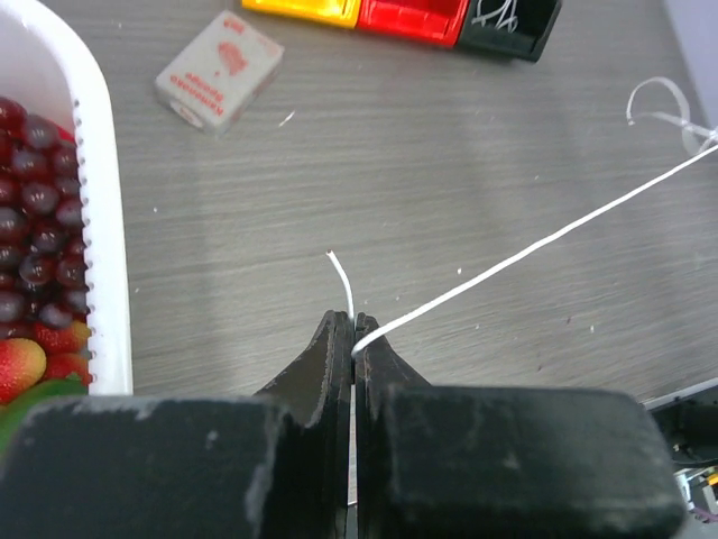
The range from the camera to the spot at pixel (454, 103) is 52.6 cm.
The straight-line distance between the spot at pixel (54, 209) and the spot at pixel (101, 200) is 6.6 cm.
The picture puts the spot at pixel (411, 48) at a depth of 52.3 cm.
